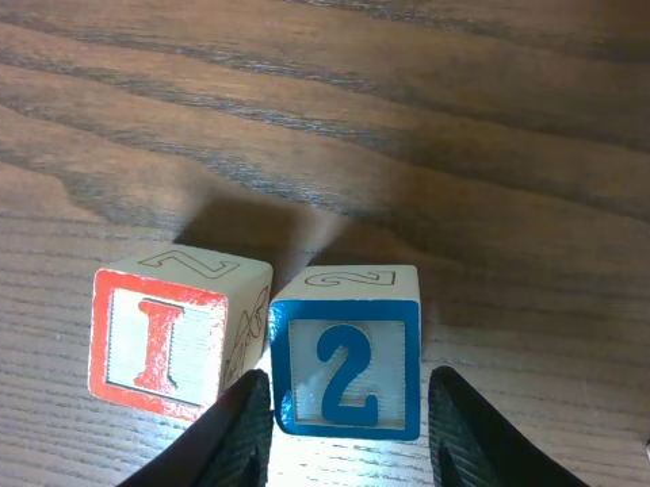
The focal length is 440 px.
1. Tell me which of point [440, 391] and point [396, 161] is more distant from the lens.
point [396, 161]
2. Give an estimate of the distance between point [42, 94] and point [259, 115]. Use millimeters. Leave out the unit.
62
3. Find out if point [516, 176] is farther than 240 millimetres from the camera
No.
